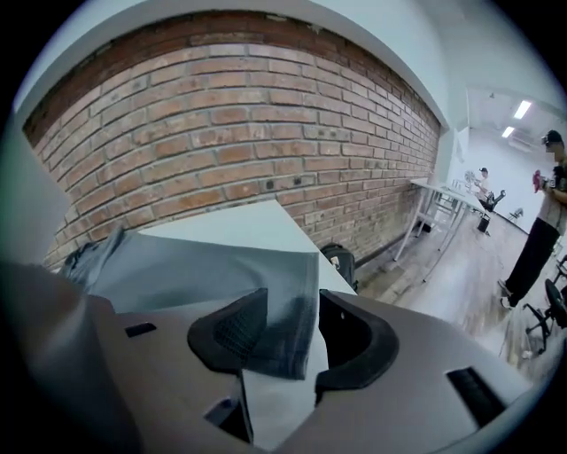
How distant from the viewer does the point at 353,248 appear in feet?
2.981

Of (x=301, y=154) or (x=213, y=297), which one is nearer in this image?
(x=213, y=297)

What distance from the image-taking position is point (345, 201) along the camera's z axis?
655mm

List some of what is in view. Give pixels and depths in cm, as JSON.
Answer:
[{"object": "cuff", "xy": [288, 298], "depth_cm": 12.7}]

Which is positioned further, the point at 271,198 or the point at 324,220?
the point at 324,220

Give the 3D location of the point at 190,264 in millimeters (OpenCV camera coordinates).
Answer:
(-151, 58, 170)

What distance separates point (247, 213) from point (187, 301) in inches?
9.37

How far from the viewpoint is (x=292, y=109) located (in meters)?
0.363

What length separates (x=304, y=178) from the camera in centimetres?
50.0

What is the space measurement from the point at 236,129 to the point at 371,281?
1253 millimetres

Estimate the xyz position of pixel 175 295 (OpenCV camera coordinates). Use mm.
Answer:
(-143, 86, 125)

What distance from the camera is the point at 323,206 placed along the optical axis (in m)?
0.605

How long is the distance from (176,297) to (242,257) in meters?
0.101

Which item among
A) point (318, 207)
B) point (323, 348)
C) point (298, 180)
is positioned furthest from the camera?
point (318, 207)

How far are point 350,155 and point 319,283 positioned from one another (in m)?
0.603

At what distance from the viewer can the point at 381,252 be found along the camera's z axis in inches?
46.40

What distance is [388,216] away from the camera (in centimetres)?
95.3

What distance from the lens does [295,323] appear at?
104 mm
